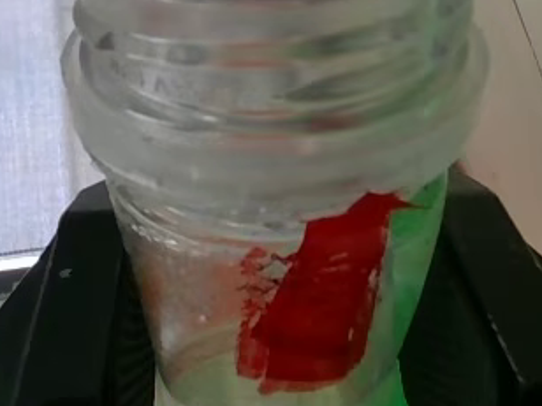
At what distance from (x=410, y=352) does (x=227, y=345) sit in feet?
0.07

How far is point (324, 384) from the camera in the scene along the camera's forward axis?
70mm

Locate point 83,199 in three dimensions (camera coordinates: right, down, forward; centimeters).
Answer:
(-2.0, 0.0, 7.4)

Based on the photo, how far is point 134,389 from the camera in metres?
0.07

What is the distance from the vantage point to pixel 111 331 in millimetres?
62

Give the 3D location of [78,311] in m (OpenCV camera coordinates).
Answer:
(-0.017, 0.010, 0.062)

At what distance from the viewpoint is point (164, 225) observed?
0.205ft

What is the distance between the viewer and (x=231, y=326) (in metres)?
0.07

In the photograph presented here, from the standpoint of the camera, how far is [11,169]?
76.5 centimetres

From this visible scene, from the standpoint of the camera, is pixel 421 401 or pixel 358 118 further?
pixel 421 401

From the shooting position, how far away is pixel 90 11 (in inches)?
2.29

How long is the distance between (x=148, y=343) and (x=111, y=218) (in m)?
0.01

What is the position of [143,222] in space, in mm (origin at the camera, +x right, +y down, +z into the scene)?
(-12, 2, 64)

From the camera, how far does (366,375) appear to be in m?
0.07

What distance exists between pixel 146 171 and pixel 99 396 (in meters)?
0.02

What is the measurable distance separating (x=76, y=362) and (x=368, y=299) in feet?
0.09

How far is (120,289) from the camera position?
0.214ft

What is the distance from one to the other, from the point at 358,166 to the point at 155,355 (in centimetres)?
3.3

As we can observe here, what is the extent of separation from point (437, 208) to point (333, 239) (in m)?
0.01
